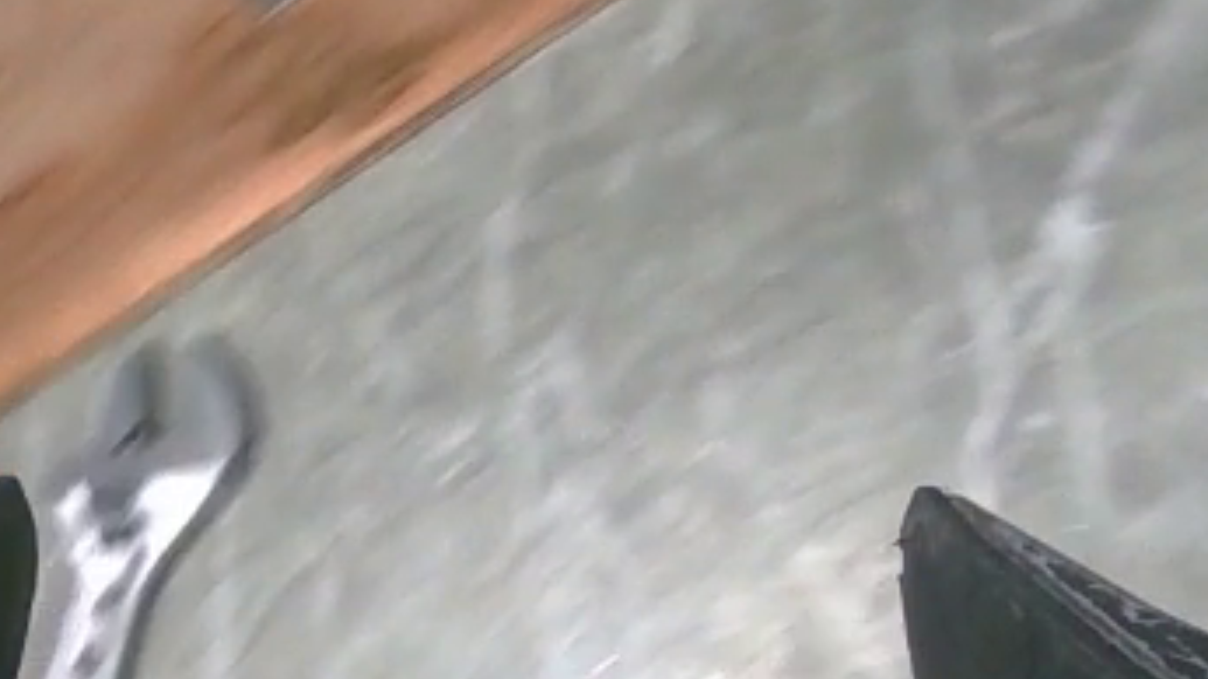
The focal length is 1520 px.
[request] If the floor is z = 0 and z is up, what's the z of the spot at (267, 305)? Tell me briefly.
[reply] Its height is 0.0 cm.
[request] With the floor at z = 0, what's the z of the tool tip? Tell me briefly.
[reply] I'd estimate 29.4 cm.
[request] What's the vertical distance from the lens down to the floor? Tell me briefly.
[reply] The camera is at 43.5 cm.
